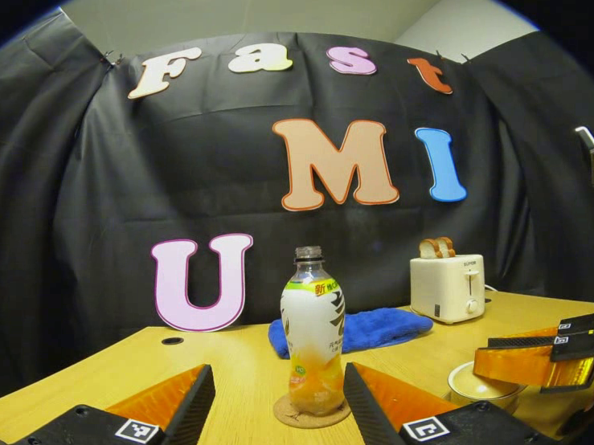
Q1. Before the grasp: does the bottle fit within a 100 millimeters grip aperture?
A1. yes

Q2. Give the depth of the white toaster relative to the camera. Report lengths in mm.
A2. 463 millimeters

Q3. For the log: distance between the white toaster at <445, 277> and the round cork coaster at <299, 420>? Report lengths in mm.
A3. 436 millimeters

